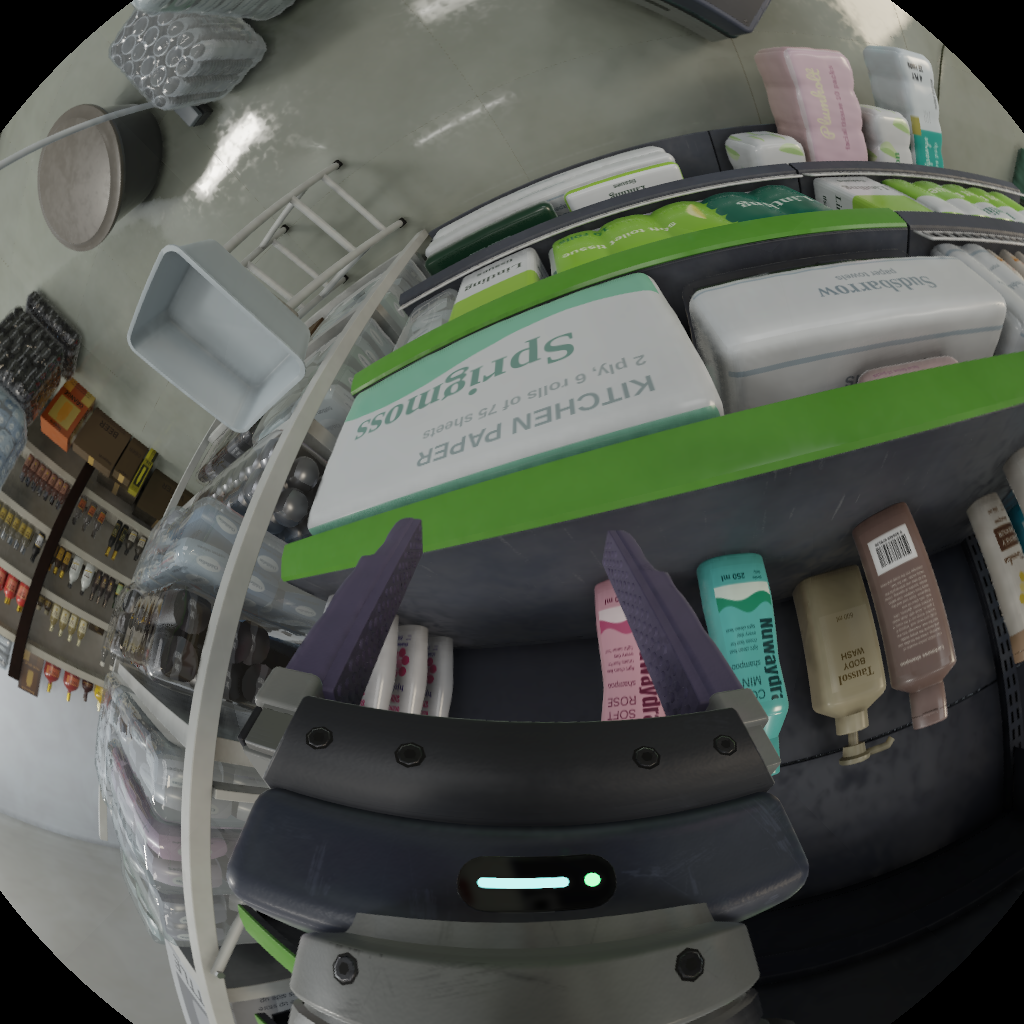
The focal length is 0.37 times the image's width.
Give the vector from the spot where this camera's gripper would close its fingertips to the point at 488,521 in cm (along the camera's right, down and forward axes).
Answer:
(-1.8, -0.6, 10.2)

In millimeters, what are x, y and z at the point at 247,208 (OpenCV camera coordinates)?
(-944, -1083, 827)

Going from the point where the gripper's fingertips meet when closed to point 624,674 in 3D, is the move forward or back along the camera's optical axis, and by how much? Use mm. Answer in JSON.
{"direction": "forward", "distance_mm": 114}

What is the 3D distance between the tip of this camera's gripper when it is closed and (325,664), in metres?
0.104

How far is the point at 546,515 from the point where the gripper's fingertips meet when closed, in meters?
0.086

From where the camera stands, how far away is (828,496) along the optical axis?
0.698 ft

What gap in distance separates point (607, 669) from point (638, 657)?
0.029m

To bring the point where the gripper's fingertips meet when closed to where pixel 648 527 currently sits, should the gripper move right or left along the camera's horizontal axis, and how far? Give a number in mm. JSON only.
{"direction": "right", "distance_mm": 94}

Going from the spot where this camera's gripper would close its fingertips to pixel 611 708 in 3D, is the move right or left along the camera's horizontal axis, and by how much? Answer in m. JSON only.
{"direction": "right", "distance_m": 0.079}

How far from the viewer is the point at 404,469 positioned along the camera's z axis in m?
0.360

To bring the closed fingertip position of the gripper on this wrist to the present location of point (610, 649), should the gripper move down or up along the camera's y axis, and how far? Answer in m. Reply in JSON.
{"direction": "down", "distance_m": 0.102}

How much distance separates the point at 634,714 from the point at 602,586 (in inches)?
4.62

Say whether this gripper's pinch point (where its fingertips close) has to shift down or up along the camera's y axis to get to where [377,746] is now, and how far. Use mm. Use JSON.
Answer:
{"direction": "down", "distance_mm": 23}

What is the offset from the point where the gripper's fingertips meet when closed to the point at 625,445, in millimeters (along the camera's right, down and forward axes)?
(73, -56, 72)

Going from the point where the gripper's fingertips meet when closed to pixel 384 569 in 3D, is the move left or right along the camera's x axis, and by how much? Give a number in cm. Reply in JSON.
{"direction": "left", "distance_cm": 4.3}

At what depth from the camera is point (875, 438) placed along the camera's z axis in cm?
15.9

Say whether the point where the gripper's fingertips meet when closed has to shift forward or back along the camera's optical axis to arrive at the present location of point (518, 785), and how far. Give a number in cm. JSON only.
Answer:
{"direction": "back", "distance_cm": 12.2}

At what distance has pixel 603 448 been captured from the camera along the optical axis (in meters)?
0.247

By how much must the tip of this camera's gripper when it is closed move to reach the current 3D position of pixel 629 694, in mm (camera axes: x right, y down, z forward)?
(92, 132, 104)

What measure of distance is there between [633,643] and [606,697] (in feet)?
0.165
